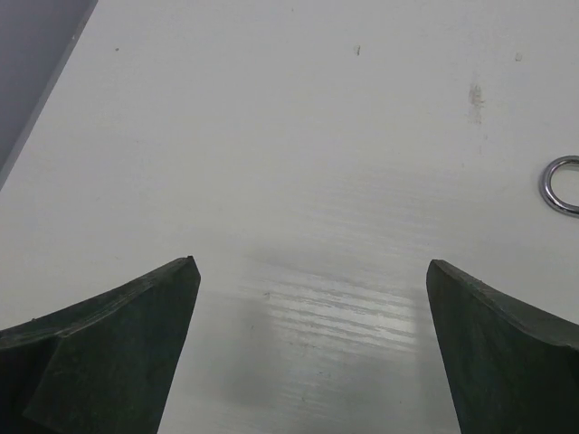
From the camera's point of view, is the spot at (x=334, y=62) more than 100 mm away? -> yes
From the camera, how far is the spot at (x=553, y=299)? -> roughly 16.3 cm
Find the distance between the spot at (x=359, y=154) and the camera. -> roughly 20.9 cm
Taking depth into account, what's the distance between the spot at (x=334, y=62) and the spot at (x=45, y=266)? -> roughly 19.9 cm
